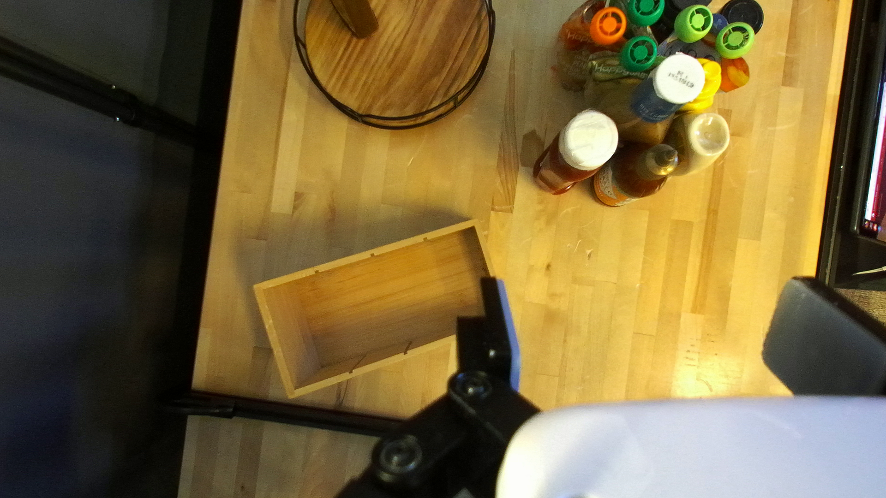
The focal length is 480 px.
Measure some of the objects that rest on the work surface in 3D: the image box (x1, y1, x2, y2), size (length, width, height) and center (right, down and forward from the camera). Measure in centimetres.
1. clear bottle: [533, 110, 618, 195]; [6.9, 5.0, 14.9]; [13.7, -9.8, 54.2] cm

